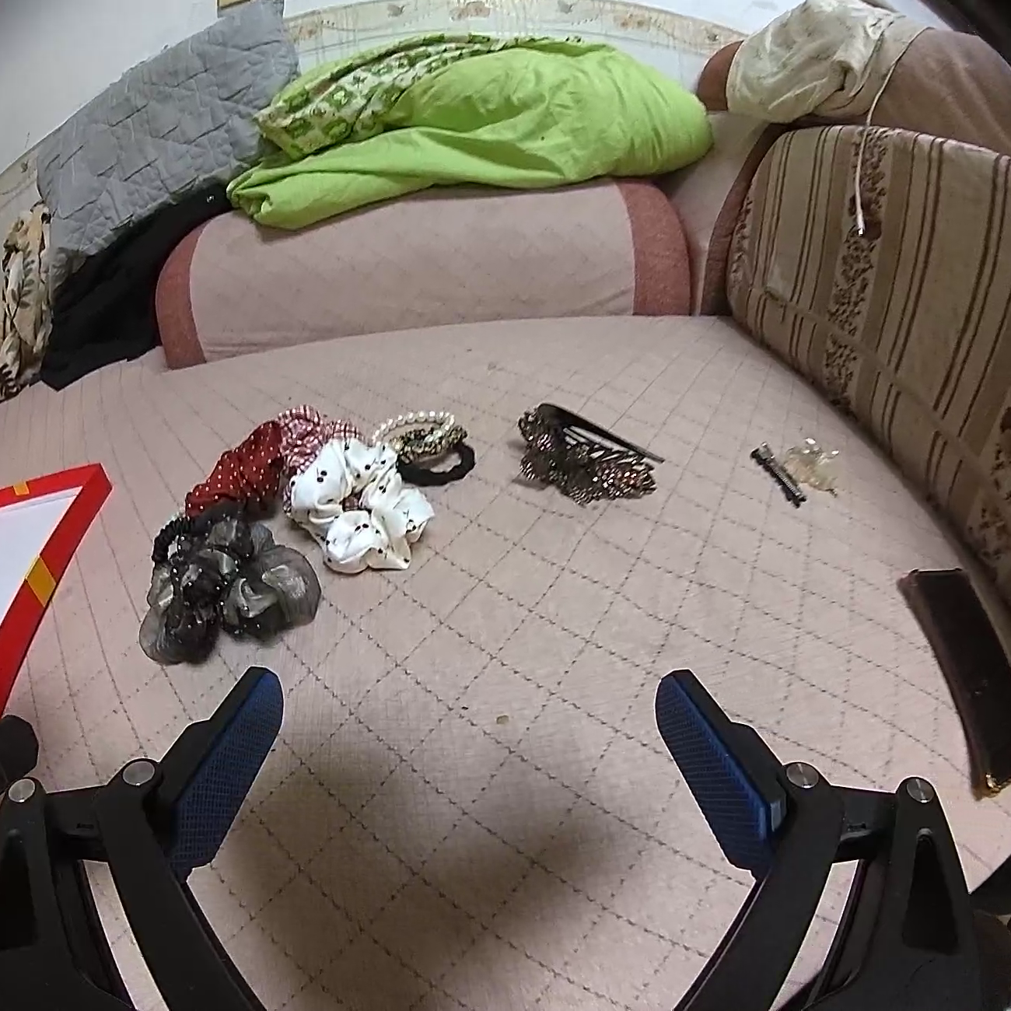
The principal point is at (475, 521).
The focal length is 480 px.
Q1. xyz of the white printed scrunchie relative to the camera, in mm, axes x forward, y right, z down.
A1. (248, -56, 1)

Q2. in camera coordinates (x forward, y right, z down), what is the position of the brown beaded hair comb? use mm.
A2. (283, 61, -50)

